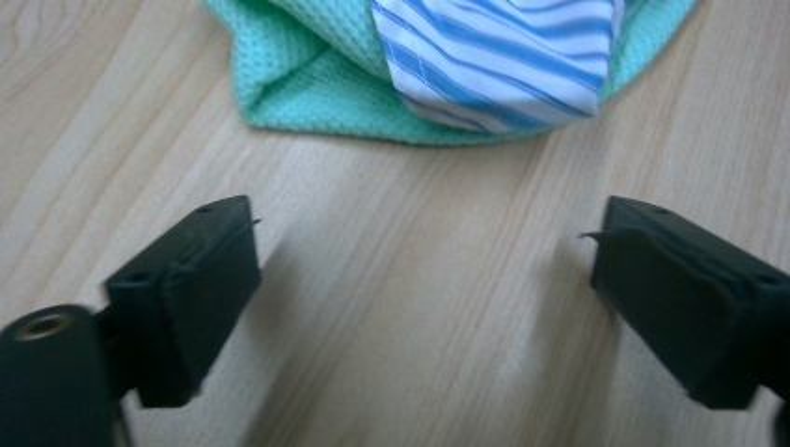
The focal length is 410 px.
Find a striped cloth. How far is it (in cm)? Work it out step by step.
Pixel: (498, 62)
Edges: (390, 67), (608, 67)
Span in pixels = 608 − 390 = 218 px
Actual span ≈ 4.9 cm
Depth = focal length × actual span / span in pixels = 410 × 4.9 / 218 = 9.2 cm
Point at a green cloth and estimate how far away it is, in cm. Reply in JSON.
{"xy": [312, 73], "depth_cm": 11.9}
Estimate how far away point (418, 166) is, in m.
0.11
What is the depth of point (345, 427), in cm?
8.9
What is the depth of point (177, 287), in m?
0.06
